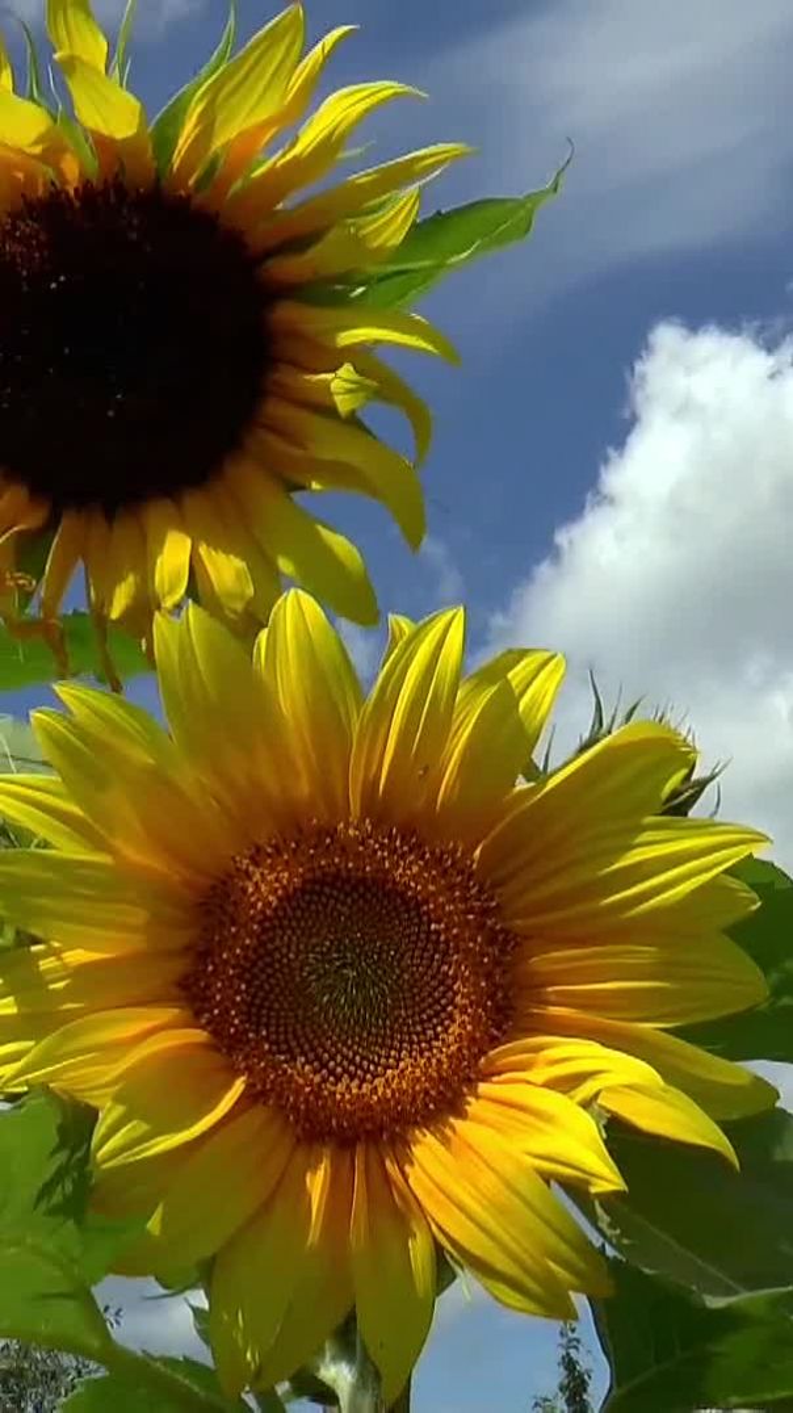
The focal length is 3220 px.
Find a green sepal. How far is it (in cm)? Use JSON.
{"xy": [443, 247], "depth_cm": 99.4}
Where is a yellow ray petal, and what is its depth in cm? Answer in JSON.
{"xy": [668, 1061], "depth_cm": 85.8}
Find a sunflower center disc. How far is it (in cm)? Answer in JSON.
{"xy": [353, 977], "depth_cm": 93.6}
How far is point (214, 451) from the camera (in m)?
1.058
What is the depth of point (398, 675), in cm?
89.3
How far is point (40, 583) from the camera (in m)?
1.051
